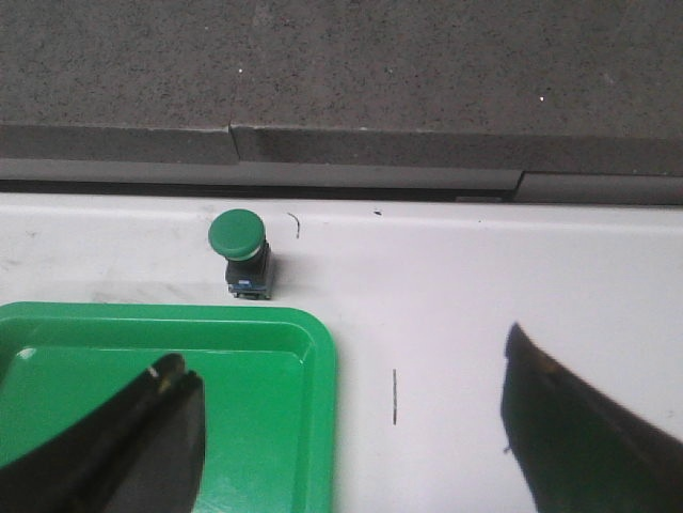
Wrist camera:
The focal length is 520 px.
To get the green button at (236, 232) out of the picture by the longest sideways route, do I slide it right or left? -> right
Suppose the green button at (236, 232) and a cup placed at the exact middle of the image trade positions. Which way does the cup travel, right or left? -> left
